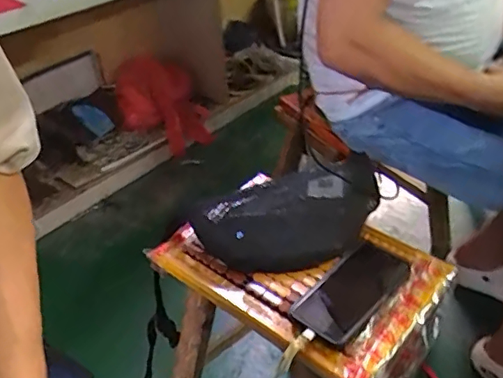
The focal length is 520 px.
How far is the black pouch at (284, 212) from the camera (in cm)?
75.4
